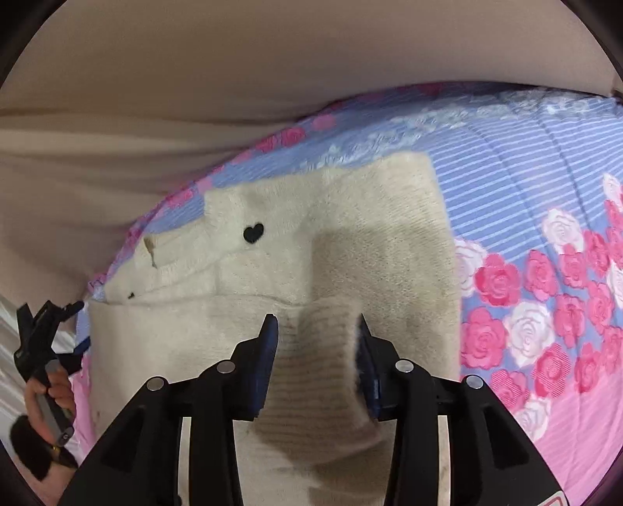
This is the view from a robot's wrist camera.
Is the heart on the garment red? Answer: No, it's black.
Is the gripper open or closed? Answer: The gripper is open.
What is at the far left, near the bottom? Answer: A hand holding a black gripper.
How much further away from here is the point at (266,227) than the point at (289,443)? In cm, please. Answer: 7.9 cm
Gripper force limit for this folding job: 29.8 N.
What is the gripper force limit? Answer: The gripper force limit is 29.8 N.
